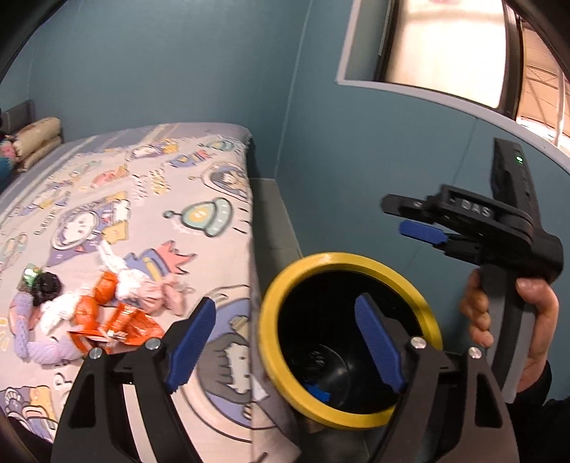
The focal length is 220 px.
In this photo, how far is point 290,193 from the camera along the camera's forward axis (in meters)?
1.387

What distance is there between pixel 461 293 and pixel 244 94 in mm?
1682

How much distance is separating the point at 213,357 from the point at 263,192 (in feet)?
4.876

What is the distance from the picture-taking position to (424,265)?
39.9 centimetres

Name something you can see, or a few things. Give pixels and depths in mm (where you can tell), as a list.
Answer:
- blue scrap (318, 390)
- cartoon-print sheet (149, 199): 509 mm
- window (445, 46)
- crumpled black bag (315, 358)
- grey floor strip (276, 221): 1364 mm

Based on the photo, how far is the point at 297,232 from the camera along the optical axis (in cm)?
123.1

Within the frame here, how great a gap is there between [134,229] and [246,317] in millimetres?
334

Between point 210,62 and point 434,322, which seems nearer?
point 434,322

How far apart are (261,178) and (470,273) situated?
172.9 centimetres

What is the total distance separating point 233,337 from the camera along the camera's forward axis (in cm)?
28.5

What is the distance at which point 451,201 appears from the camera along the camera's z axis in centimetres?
12.2

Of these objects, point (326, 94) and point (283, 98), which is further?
point (283, 98)

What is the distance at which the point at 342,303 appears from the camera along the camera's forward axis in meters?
0.399

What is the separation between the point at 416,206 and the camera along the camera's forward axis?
0.158 m

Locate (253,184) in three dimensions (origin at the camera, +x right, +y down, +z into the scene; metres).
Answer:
(-0.254, -0.463, 1.711)

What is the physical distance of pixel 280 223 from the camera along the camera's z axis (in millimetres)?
1355

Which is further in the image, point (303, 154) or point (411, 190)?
point (303, 154)

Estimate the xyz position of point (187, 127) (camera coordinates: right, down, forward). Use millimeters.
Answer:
(-643, -755, 1200)
